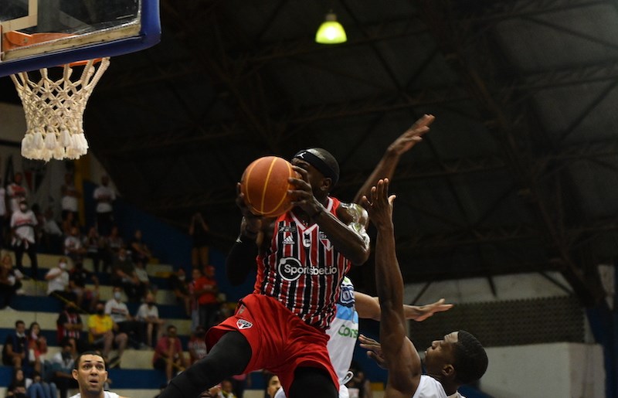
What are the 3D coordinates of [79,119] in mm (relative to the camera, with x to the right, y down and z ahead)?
(-1850, -643, 8305)

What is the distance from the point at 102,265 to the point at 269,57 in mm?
5377

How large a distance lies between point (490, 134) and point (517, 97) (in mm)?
991

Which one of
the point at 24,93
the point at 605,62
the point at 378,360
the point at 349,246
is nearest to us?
the point at 349,246

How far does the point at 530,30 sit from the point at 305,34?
160 inches

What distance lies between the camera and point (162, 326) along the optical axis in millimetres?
18859

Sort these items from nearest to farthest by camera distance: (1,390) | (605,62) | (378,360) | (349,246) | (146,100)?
(349,246)
(378,360)
(1,390)
(605,62)
(146,100)

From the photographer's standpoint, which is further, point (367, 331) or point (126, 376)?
point (367, 331)

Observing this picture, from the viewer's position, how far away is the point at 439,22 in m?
16.3

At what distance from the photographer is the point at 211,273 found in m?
20.0

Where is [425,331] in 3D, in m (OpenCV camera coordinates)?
(2.52, 2.86, 22.25)

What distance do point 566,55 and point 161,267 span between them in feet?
31.1

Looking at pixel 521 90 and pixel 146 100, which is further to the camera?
pixel 146 100

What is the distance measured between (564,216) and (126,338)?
8894 millimetres

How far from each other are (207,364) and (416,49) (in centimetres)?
1416

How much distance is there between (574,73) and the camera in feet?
57.0

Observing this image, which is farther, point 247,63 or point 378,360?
point 247,63

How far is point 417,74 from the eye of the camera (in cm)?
1881

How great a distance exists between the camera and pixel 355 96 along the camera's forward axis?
19453mm

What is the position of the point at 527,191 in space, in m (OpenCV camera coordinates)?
(4.00, -0.14, 18.86)

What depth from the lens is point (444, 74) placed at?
60.9 ft

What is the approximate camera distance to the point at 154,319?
1850cm

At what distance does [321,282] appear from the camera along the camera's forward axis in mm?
5309
